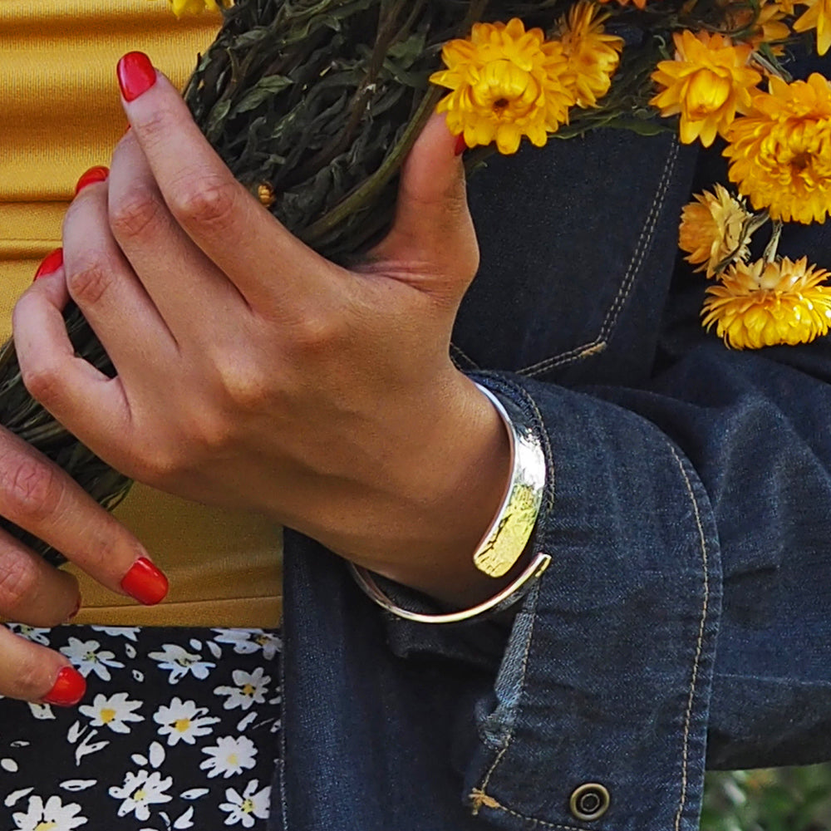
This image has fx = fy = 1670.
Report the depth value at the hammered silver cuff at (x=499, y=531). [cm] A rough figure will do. 48 centimeters.
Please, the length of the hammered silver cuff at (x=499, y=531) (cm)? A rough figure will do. 6 centimeters.
